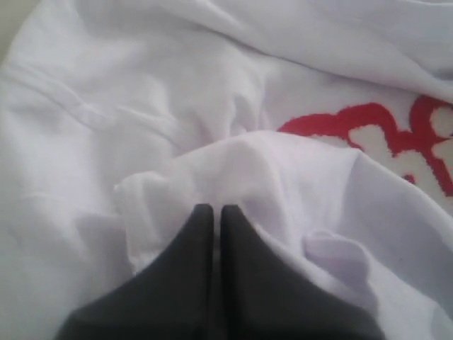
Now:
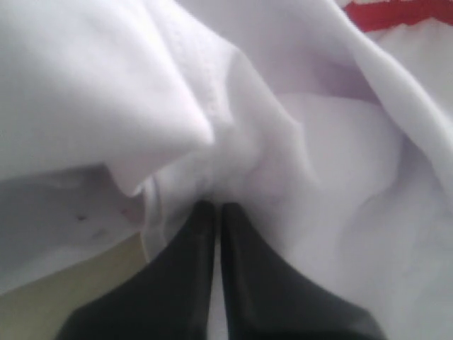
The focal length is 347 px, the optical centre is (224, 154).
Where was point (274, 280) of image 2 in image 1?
on the gripper
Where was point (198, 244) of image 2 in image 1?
on the gripper
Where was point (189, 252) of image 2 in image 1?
on the gripper
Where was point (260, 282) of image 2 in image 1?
on the gripper
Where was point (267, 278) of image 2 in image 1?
on the gripper
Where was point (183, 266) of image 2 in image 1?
on the gripper
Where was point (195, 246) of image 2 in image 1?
on the gripper
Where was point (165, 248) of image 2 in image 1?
on the gripper
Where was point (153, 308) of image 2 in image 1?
on the gripper
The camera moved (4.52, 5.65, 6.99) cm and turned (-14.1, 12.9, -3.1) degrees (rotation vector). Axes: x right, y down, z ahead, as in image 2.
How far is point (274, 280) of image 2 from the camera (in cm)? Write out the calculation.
In image 1: it moves with the camera, so can't triangulate
Depth ≈ 7.0 cm
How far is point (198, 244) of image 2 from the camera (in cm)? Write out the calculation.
In image 1: it moves with the camera, so can't triangulate
Depth ≈ 8.7 cm
